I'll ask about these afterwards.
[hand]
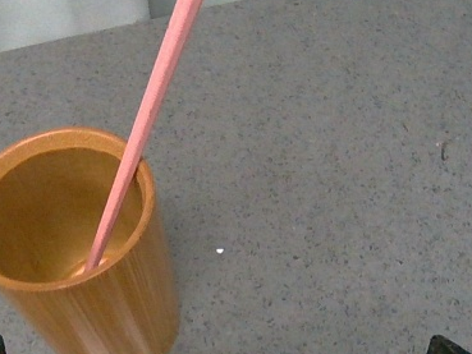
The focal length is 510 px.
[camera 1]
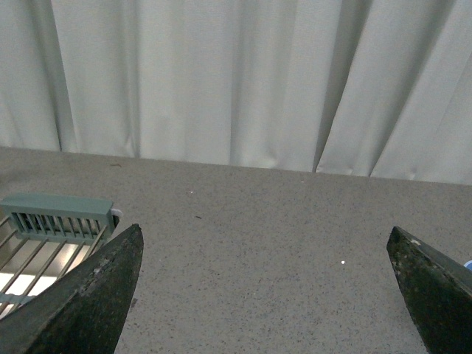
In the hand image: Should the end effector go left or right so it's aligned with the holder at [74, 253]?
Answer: Left for the holder at [74, 253].
